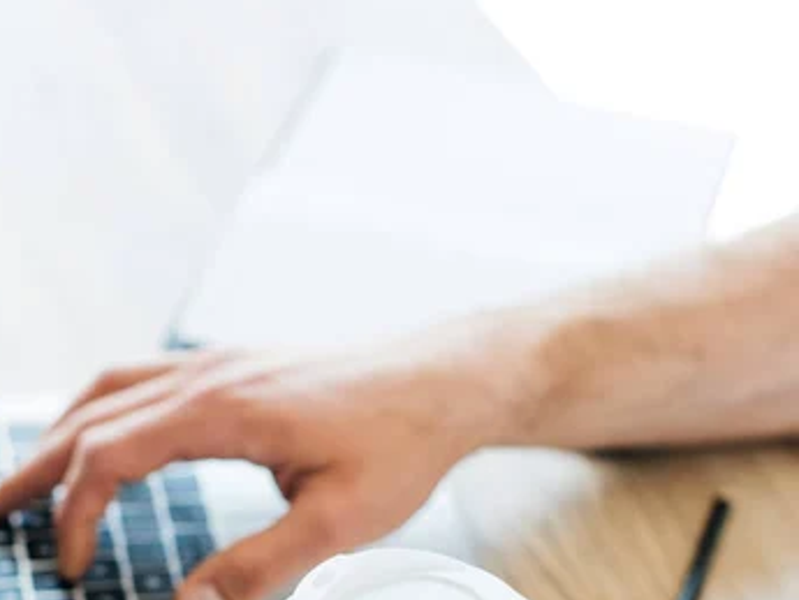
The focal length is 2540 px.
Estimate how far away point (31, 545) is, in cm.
97.1
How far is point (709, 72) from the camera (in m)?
1.38
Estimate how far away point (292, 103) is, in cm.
122.6
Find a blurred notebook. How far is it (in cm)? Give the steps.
Pixel: (441, 205)
Edge pixels: (204, 269), (728, 144)
Size in the image = √((728 − 204)² + (269 − 144)²) = 539 px
True size ≈ 24.3 cm
Depth = focal length × true size / size in the image = 2540 × 24.3 / 539 = 114.5 cm
